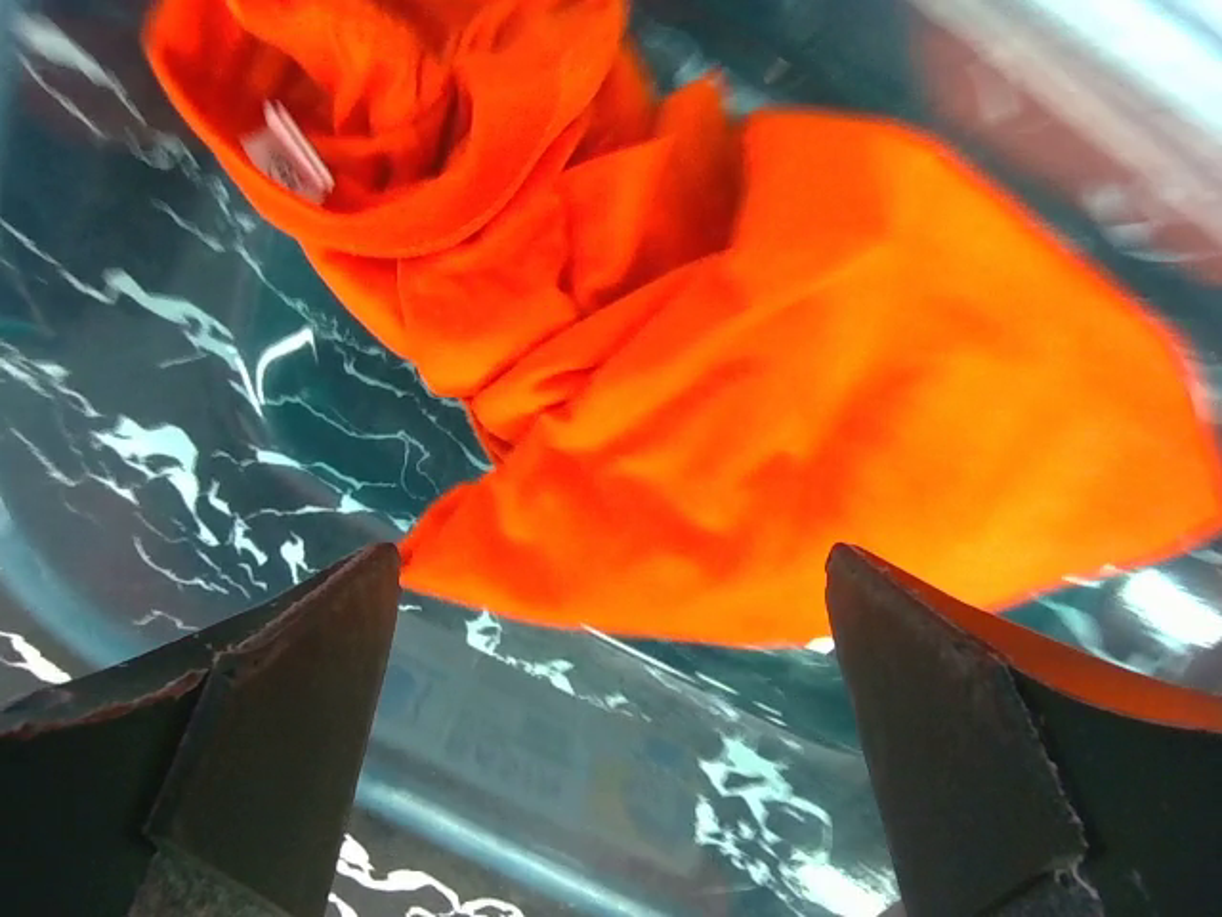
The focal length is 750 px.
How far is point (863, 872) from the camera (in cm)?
31.4
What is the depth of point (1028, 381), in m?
0.21
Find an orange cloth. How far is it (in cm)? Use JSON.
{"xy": [736, 344], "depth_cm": 18.2}
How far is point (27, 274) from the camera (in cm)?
25.5
